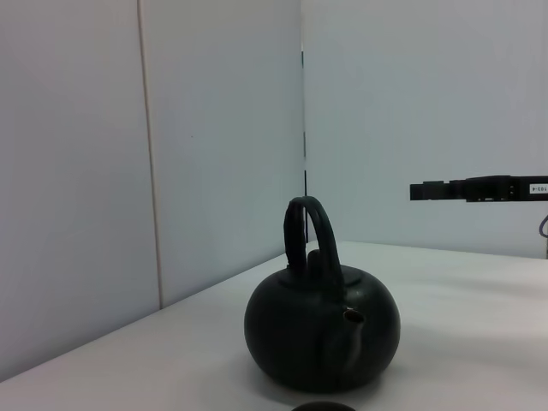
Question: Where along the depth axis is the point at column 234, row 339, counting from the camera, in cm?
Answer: 54.4 cm

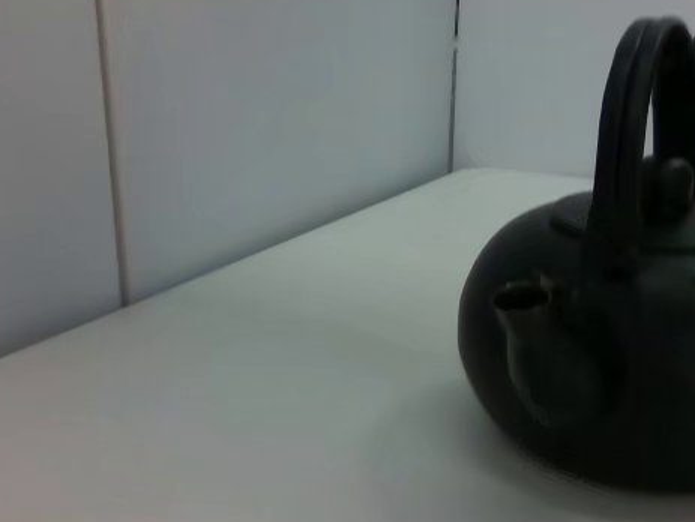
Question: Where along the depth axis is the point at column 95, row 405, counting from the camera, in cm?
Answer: 38.2 cm

